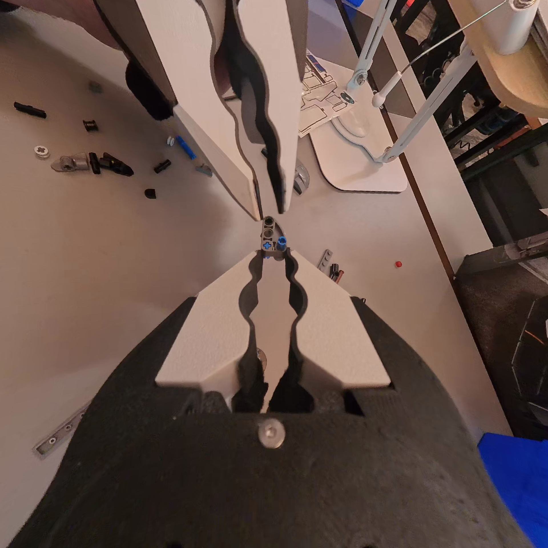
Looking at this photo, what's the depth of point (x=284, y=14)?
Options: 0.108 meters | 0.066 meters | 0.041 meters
0.108 meters
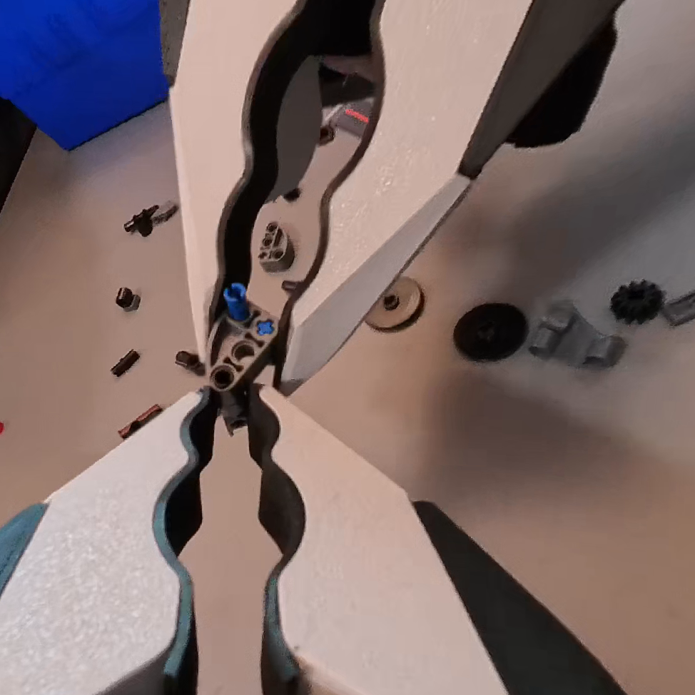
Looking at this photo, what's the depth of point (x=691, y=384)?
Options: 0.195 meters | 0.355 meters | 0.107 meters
0.195 meters
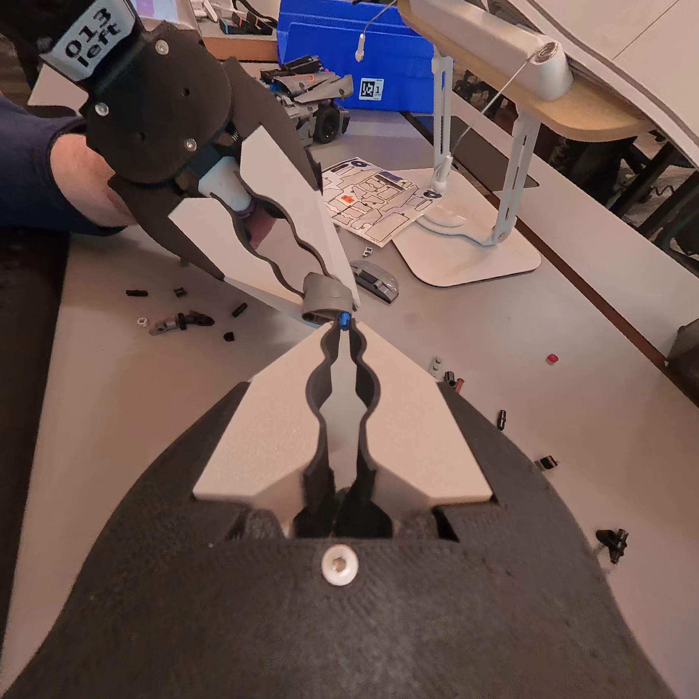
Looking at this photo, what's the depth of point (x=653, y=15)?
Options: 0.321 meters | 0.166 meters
0.166 meters
